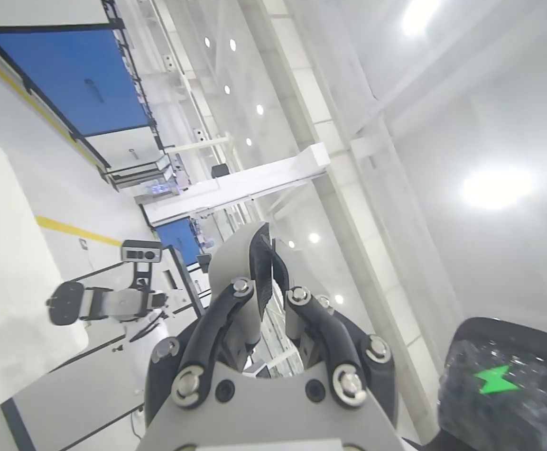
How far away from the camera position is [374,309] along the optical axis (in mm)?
3556

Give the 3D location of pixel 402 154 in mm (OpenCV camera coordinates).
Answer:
(1720, -946, 2907)

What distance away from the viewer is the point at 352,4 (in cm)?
289.3

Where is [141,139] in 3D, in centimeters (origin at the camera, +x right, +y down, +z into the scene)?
(-152.6, -98.3, 242.9)

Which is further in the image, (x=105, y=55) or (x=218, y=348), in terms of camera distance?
(x=105, y=55)

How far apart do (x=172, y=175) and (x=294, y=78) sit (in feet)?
7.840

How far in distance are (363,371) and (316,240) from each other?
410.6cm

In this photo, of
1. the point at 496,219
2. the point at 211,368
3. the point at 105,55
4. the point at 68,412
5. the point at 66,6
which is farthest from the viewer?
the point at 496,219

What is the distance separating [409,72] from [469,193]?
1536mm

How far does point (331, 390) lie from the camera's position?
57 mm

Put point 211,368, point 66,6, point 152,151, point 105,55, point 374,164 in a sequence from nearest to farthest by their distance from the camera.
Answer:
1. point 211,368
2. point 66,6
3. point 105,55
4. point 152,151
5. point 374,164

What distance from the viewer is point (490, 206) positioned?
2.250m

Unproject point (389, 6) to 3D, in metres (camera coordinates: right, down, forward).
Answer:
(1.306, -2.486, 2.517)

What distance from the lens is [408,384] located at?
332.2 cm

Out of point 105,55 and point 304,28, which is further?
point 304,28

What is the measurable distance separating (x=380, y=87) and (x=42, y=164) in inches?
142.99

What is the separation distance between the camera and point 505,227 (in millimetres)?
2170

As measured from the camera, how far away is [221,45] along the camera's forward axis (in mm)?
4242

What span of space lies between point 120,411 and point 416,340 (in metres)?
3.778

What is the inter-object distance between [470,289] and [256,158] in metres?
4.089

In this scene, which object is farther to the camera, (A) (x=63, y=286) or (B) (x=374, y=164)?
(B) (x=374, y=164)

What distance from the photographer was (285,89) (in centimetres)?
380.9

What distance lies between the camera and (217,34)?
424.9cm
